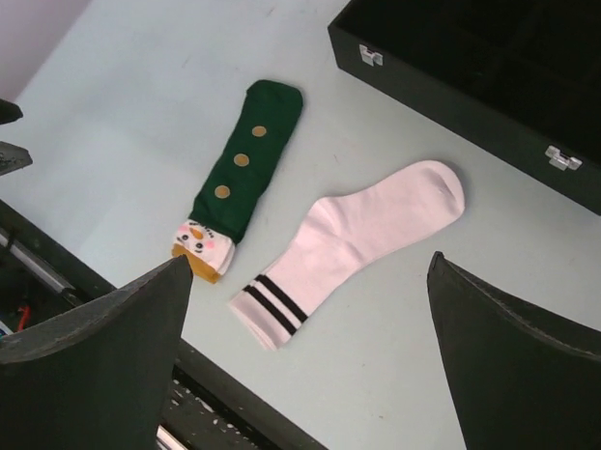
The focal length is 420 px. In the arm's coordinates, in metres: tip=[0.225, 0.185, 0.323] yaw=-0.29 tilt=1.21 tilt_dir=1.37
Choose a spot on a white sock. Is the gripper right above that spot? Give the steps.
White sock: at (361, 225)
Going straight down, the gripper lands at: (378, 322)
Offset right in the image ≈ -0.013 m
Offset up in the image ≈ 0.106 m
Image right, in the arm's axes = (cos(yaw), sin(yaw)) = (cos(-0.29), sin(-0.29)) = (0.958, -0.286)
Image up, in the arm's axes = (-sin(yaw), cos(yaw)) = (0.286, 0.958)
Move = offset right × image right + offset up × image up = -0.013 × (0.958, -0.286) + 0.106 × (0.286, 0.958) = (0.018, 0.105) m
New position = tip + move = (0.225, 0.185) + (0.018, 0.105) = (0.243, 0.290) m
Distance to move = √(0.018² + 0.105²) = 0.107 m
Lined up (within 0.02 m)? 0.107 ≥ 0.02, so no
